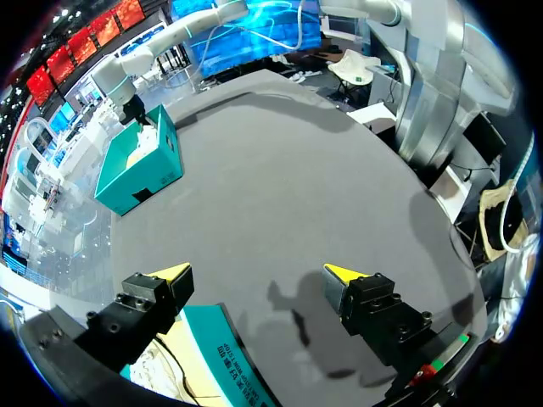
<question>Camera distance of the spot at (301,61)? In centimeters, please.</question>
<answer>The depth is 271.5 cm.</answer>
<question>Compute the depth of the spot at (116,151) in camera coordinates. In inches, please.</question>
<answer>22.8 in.</answer>
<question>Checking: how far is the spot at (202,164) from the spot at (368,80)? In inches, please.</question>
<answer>I'd say 80.6 in.</answer>
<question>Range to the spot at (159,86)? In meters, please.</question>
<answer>3.736 m or so.</answer>
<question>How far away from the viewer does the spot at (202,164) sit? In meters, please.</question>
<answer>Depth: 0.533 m.</answer>
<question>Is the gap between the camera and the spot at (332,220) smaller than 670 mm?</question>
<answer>Yes.</answer>
